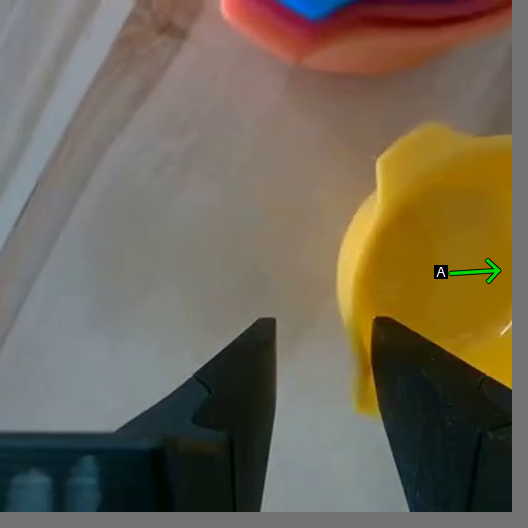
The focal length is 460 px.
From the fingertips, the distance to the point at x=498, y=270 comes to 61 mm.
